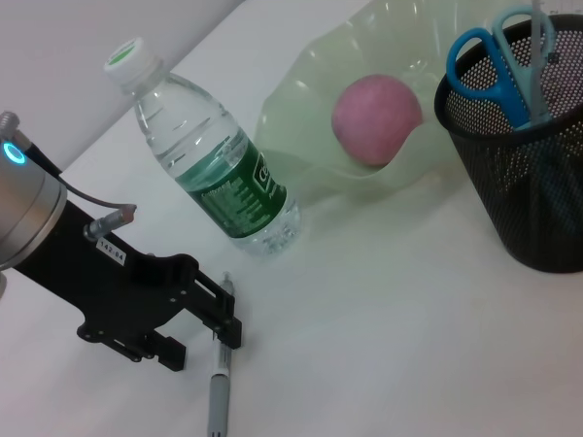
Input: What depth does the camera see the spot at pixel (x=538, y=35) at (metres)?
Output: Its depth is about 0.283 m.
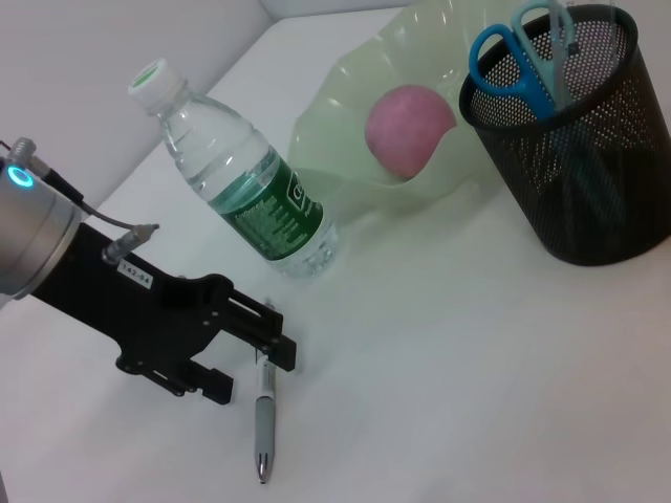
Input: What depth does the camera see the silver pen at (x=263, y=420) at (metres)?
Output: Its depth is about 0.392 m.
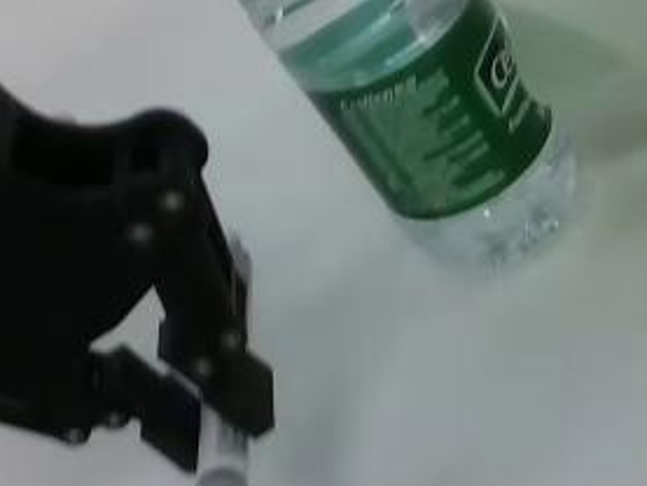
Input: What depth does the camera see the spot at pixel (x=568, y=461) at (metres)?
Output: Its depth is about 0.363 m.
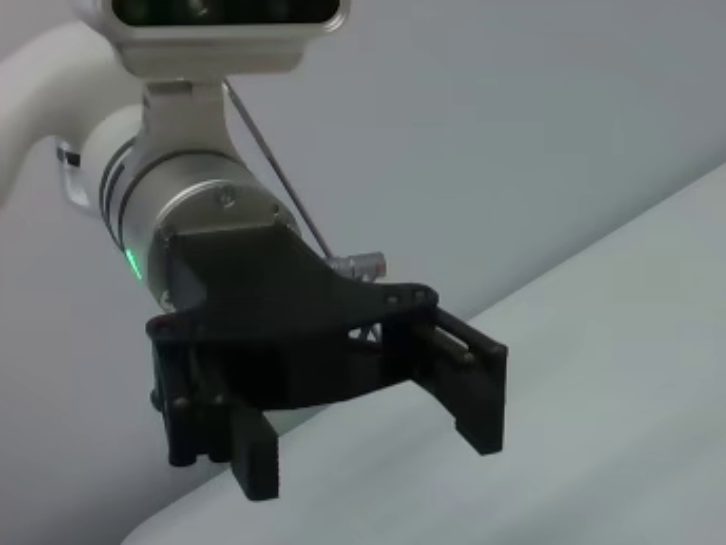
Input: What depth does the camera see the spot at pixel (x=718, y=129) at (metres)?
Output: Its depth is about 0.934 m.
